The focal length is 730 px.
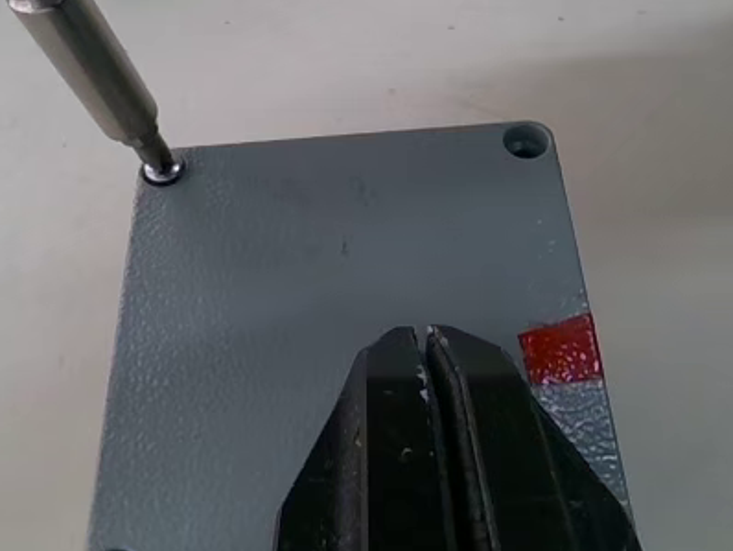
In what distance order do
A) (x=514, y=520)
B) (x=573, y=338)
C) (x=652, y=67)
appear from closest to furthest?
(x=514, y=520) → (x=573, y=338) → (x=652, y=67)

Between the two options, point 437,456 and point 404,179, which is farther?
point 404,179

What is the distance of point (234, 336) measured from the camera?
0.11m

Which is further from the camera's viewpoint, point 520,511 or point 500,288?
point 500,288

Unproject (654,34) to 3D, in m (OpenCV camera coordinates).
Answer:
(0.083, -0.069, 0.209)

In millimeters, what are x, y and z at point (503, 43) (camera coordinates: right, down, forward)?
(40, -67, 211)

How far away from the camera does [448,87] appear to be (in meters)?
0.20

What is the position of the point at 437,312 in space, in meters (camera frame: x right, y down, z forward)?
(0.010, 0.005, 0.107)

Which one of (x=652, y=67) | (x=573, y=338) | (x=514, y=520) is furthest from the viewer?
(x=652, y=67)

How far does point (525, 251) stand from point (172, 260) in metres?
0.06

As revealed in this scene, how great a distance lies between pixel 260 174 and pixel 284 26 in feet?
0.37

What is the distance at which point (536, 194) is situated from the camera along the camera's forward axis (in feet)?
0.38

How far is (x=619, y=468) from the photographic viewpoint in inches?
3.50

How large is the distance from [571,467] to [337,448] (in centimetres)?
2.6

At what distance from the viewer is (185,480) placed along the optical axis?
3.82 inches

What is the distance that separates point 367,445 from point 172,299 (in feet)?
0.16

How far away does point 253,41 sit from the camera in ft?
0.71

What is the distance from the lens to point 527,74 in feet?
0.67

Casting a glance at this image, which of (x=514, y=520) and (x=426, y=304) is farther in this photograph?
(x=426, y=304)

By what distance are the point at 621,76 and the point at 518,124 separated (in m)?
0.10

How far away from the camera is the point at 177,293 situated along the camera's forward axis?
11.1cm

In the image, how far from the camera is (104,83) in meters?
0.10
